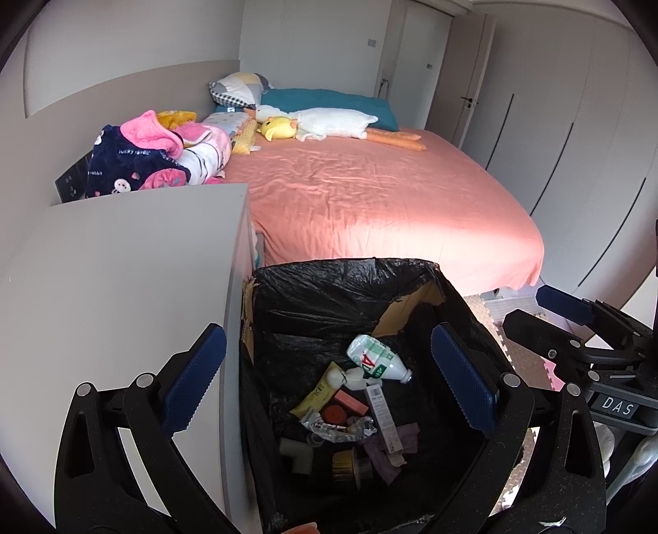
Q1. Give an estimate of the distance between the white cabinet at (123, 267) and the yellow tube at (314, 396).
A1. 37.0 cm

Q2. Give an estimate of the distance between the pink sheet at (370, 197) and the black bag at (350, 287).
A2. 63.4 cm

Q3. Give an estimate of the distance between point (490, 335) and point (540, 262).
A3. 125.0 cm

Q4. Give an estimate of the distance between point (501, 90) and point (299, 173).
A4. 228.3 cm

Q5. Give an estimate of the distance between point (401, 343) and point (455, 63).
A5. 316.2 cm

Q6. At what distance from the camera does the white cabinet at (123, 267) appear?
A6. 21.8 cm

